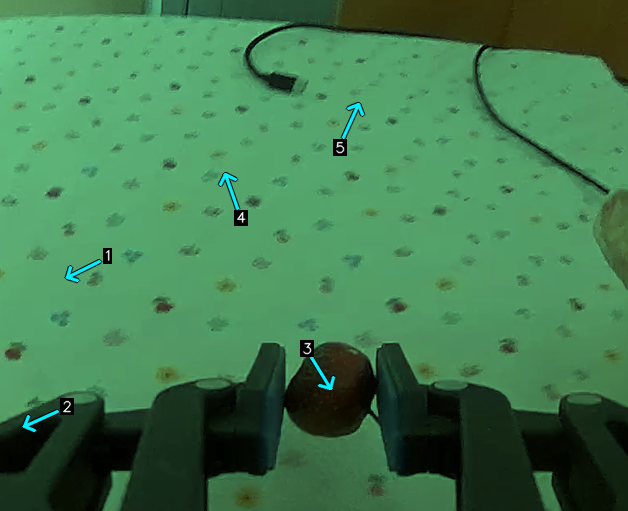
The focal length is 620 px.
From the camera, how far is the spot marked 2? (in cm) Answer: 8.5 cm
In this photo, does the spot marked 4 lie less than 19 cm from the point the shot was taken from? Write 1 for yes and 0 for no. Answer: 0
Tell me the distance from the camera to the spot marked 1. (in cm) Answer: 22.2 cm
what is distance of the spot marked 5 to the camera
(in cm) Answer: 37.4 cm
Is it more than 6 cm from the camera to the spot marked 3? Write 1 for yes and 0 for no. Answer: 1
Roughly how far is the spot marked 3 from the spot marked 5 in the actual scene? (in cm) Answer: 27.0 cm
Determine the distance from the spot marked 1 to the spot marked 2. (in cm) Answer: 14.7 cm
